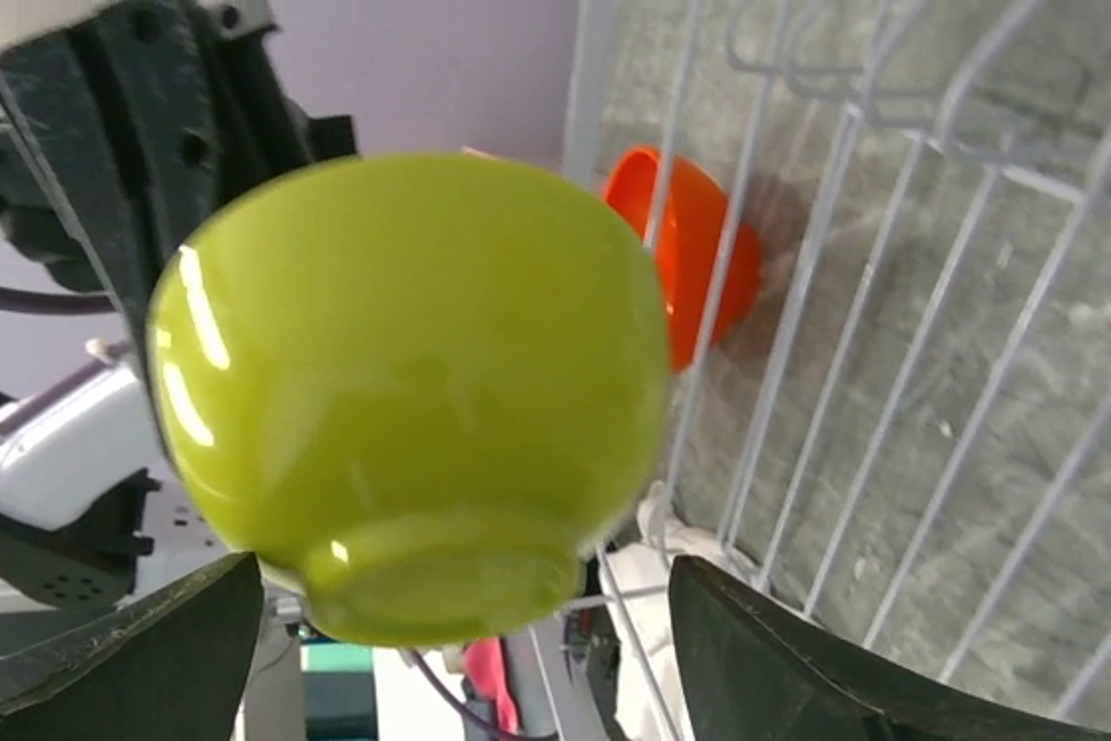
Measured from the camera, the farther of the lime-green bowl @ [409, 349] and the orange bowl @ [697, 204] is the orange bowl.
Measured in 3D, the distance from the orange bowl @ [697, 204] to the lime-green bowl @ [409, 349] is 25.6 cm.
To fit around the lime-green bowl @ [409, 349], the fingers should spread 9.4 cm.
